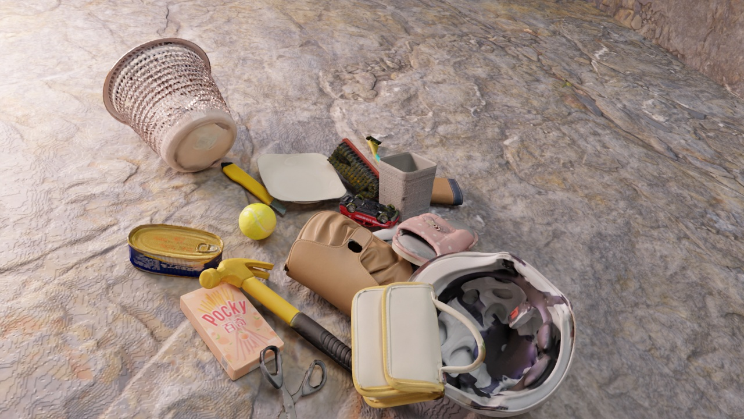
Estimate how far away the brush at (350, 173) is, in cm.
113.3
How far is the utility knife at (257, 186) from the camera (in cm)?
106.2
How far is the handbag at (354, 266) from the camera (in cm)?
88.8
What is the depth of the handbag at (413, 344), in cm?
72.7
